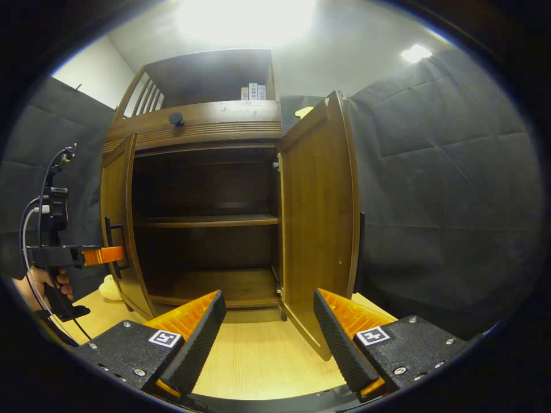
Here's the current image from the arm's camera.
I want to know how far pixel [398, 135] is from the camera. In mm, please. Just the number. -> 704
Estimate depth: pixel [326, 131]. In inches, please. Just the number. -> 9.3
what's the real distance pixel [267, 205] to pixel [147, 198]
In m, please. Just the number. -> 0.538
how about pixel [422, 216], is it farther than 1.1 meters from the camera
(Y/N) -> N
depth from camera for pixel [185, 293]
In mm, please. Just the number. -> 508
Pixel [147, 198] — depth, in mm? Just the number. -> 663
